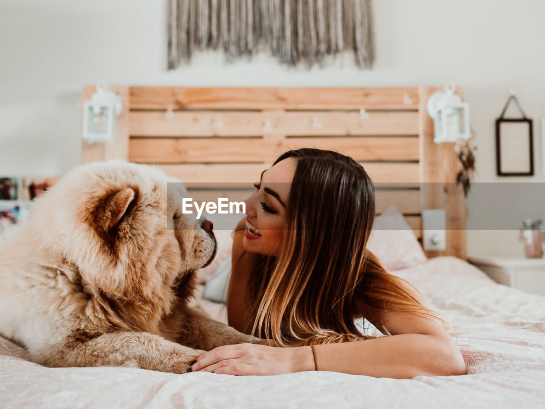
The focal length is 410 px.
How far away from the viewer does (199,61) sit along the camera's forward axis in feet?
10.2

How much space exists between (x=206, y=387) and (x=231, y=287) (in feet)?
2.11

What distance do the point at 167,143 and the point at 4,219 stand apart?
4.21 feet

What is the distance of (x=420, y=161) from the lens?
3073 millimetres

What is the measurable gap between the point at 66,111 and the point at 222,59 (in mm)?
1215

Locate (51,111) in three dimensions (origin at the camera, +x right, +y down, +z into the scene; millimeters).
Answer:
(-1632, -687, 2997)

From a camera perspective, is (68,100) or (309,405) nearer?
(309,405)

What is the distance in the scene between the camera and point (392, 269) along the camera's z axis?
2.58 meters

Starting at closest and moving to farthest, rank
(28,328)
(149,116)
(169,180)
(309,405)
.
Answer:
(309,405), (28,328), (169,180), (149,116)

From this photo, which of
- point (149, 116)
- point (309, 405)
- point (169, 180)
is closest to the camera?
point (309, 405)

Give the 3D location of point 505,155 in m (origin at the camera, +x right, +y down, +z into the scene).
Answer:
(1.81, -0.38, 3.22)

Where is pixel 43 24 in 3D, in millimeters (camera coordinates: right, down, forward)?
(-1718, -1343, 3045)

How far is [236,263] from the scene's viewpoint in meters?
1.28

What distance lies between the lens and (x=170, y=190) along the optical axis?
1.00 meters

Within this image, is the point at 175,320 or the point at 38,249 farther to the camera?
the point at 175,320

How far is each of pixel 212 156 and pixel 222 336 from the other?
6.85 feet

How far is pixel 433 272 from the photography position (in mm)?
2457

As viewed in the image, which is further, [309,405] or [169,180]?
[169,180]

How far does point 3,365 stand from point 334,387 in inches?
24.5

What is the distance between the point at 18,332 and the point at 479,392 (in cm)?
93

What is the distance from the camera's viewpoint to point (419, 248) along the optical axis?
272 cm

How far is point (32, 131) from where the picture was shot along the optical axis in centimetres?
297

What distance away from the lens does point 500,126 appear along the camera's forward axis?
321 cm
